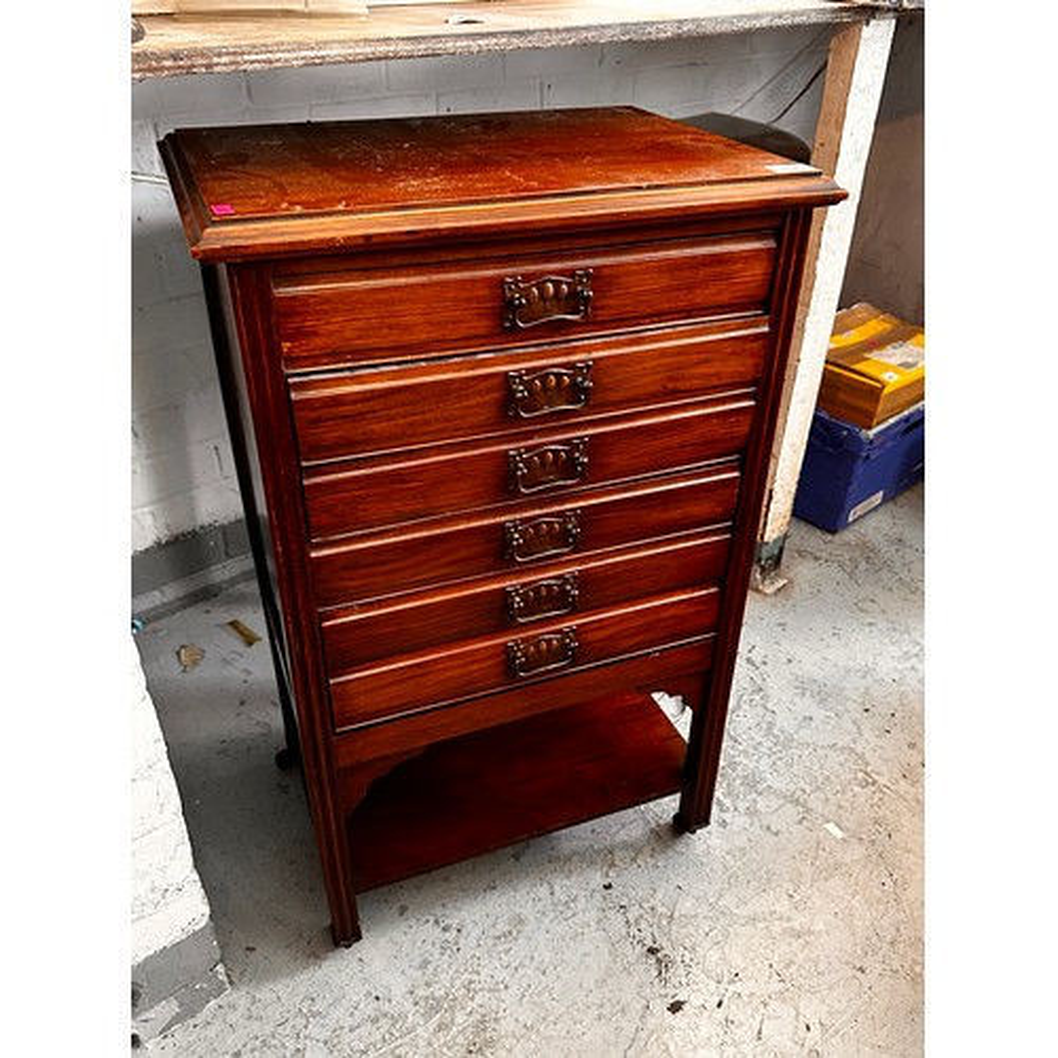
Between the wooden plank near (824, 257) and the blue plastic crate near (858, 466), the nearer to the camera turns out to be the wooden plank.
From the viewpoint of this photo, the wooden chest of drawers is 1.63 metres away.
Given the spot at (242, 790) and the spot at (874, 394), the farther one from the lens is the spot at (874, 394).
Measured from the camera, the spot at (868, 396) is 2.54 metres away.
In the real scene, the wooden chest of drawers near (498, 451) and the blue plastic crate near (858, 466) are separated by 1.14 metres, point to point.
The distance of the spot at (712, 466) from the wooden plank near (824, 257) is about 0.59 metres.
From the viewpoint of this photo, the spot at (712, 466) is 1.74 metres away.
